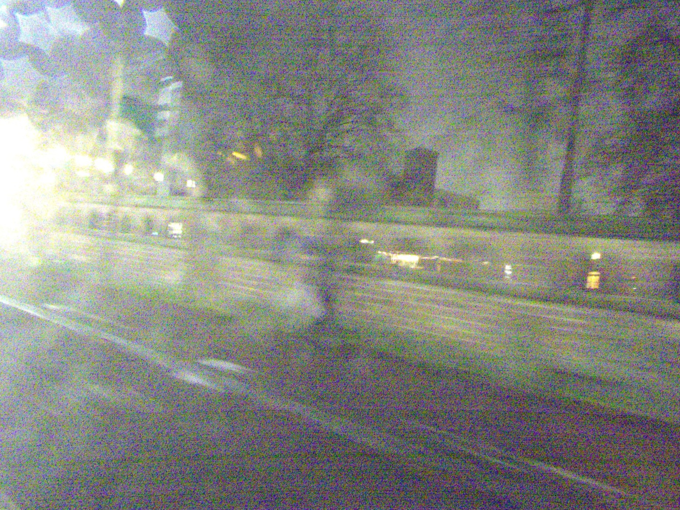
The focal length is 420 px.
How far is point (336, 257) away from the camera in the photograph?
6.33 m

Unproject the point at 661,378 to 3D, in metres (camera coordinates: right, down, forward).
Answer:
(3.68, 1.36, 4.59)

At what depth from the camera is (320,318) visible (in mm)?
6441

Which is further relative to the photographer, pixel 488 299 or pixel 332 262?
pixel 332 262

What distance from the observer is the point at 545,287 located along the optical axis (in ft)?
17.5

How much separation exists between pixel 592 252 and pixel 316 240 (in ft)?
12.2

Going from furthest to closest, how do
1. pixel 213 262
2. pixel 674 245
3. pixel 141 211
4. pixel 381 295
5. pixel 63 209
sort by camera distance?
pixel 63 209, pixel 141 211, pixel 213 262, pixel 381 295, pixel 674 245

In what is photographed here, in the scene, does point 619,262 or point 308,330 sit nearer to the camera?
point 619,262

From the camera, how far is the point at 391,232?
6.71 metres

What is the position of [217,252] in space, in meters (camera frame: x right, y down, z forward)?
(-2.58, -0.05, 9.04)

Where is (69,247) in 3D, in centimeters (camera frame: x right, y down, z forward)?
(-773, -18, 1243)

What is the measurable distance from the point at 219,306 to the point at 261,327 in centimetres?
142

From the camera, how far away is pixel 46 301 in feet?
27.9

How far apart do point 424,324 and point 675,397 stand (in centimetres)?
308

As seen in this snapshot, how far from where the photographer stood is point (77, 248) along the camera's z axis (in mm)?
12276

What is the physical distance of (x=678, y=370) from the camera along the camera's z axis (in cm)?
451

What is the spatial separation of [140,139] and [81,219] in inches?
147

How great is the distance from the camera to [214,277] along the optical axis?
8961mm

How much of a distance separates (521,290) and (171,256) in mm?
7622

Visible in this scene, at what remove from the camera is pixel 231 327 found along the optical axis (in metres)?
7.66

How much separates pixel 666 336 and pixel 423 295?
302cm

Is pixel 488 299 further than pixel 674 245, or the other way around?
pixel 488 299

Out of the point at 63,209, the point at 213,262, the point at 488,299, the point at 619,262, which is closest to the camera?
the point at 619,262
